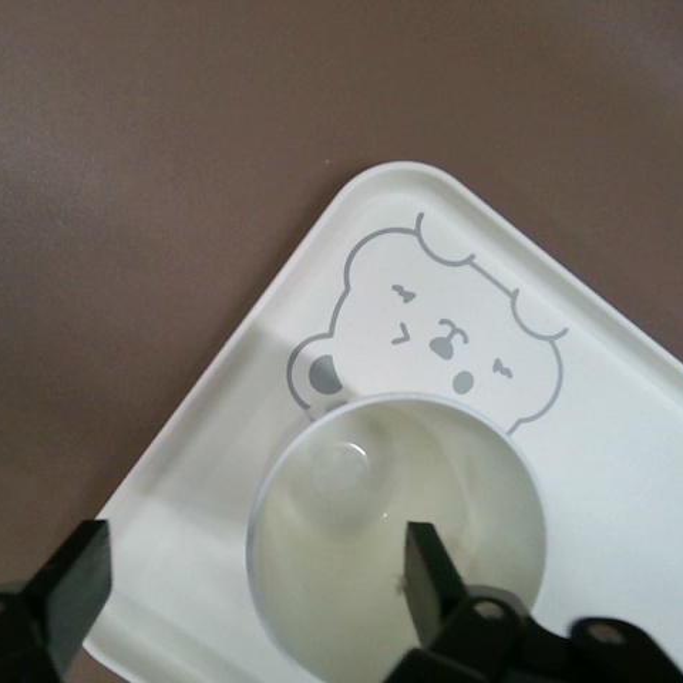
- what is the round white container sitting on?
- a white tray
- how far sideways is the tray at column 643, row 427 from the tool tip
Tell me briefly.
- Approximately 0.158 metres right.
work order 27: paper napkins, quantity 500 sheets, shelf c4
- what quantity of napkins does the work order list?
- 500 sheets
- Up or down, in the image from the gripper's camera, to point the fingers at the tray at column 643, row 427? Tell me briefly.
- Should be up.
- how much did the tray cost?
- can't tell from the photo
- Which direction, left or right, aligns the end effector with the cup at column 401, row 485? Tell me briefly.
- Right, judging by the image.
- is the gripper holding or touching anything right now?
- it doesn't seem to be holding anything, but one jaw is over the cup and i can't tell if it's touching it.
